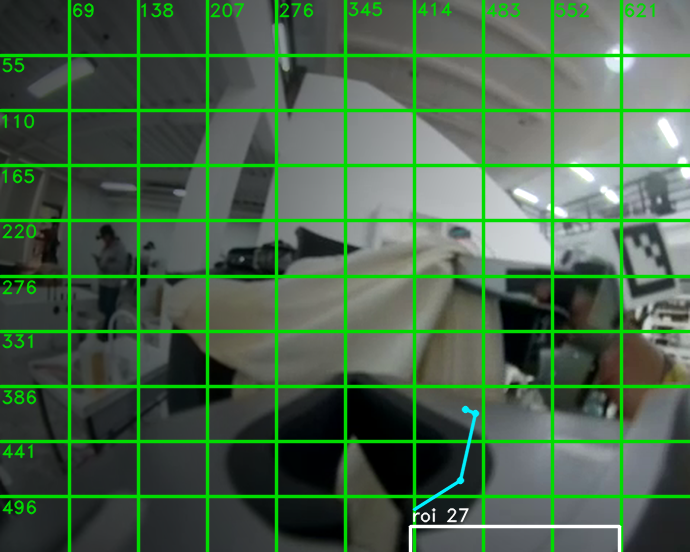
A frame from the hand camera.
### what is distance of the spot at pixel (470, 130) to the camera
Approximately 4.83 m

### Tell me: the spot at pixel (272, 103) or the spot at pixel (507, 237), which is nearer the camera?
The spot at pixel (272, 103)

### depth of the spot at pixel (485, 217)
Approximately 2.44 m

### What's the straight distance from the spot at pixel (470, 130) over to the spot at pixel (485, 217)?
Approximately 4.40 m

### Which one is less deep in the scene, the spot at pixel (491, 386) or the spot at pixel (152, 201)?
The spot at pixel (491, 386)

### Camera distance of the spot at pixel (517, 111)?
Approximately 3.57 m

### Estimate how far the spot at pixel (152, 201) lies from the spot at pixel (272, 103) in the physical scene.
Approximately 4.16 m

